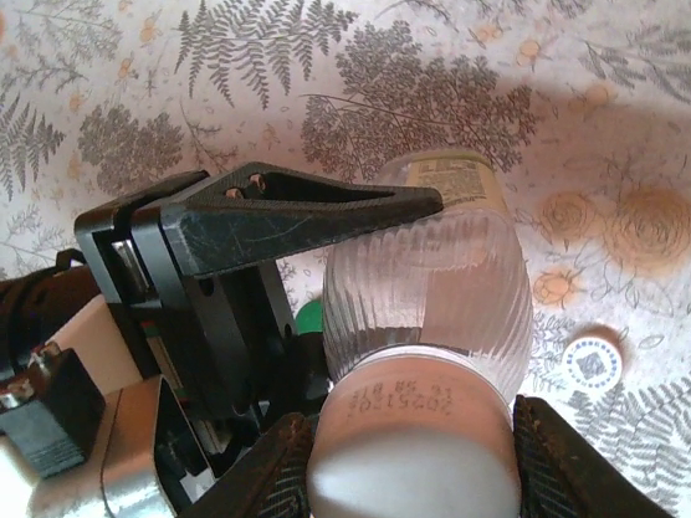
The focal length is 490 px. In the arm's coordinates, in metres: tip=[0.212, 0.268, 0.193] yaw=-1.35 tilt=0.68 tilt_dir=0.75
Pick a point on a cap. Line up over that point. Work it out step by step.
Cap: pixel (413, 462)
Going straight down, the gripper lands at: (409, 429)
Error right in the image: about 0.005 m
Error up in the image: about -0.003 m
Image right, in the arm's axes = (cos(yaw), sin(yaw)) = (cos(-1.35), sin(-1.35)) = (0.219, -0.976)
Image up, in the arm's axes = (-sin(yaw), cos(yaw)) = (0.976, 0.219)
Move = error right * image right + error up * image up = 0.005 * (0.219, -0.976) + (-0.003) * (0.976, 0.219) = (-0.002, -0.006) m
Goal = tip + move = (0.212, 0.268) + (-0.002, -0.006) = (0.210, 0.262) m
Distance to move = sqrt((-0.002)^2 + (-0.006)^2) = 0.006 m
Lined up already (within 0.02 m)? 0.006 < 0.02, so yes
